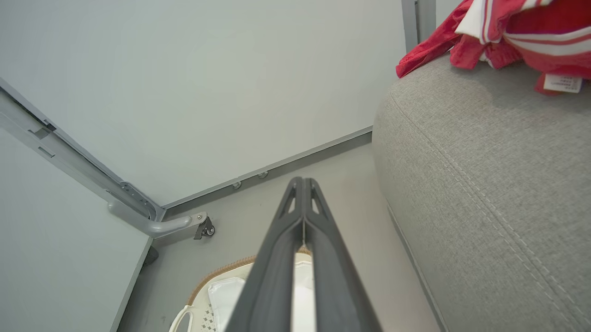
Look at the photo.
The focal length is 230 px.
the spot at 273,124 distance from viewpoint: 67 centimeters
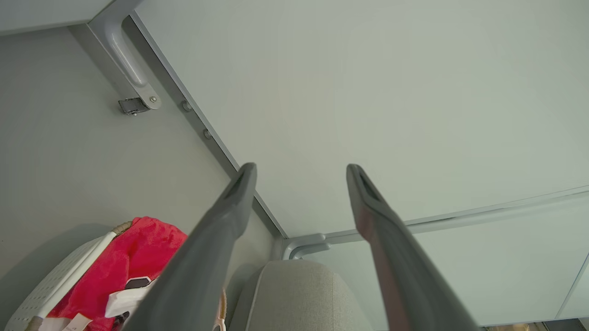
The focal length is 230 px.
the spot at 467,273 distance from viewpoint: 92 centimeters
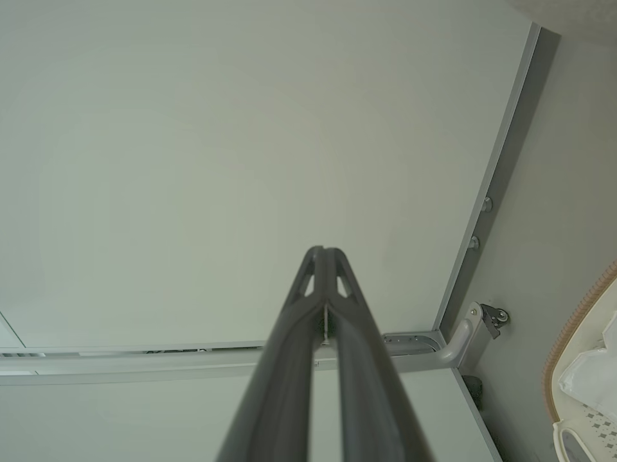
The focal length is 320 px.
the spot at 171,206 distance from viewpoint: 66 centimeters
